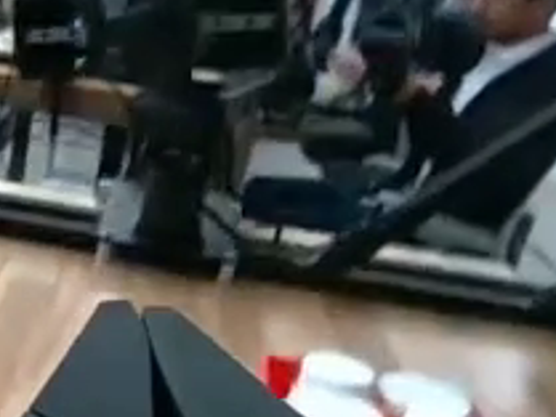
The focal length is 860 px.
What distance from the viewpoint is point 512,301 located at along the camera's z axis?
32.40 inches

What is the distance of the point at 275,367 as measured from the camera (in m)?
0.48

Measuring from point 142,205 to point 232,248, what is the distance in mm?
91

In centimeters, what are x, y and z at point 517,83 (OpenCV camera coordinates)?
(53.9, -29.4, 220.7)

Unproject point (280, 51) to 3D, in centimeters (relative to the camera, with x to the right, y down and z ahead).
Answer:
(-0.1, -10.3, 58.5)

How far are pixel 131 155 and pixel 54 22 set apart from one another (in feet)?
0.68

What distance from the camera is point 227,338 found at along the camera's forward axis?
2.092 ft

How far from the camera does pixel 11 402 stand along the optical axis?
480 mm

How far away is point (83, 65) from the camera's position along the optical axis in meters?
0.60

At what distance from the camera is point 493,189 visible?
0.79m

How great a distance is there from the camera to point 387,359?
2.190ft

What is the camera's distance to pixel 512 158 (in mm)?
774

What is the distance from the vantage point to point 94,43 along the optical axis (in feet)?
1.88

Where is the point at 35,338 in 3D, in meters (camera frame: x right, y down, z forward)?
(-0.162, 0.088, 0.563)

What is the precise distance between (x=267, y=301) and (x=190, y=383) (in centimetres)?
64.8

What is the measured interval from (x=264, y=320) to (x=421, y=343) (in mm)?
123
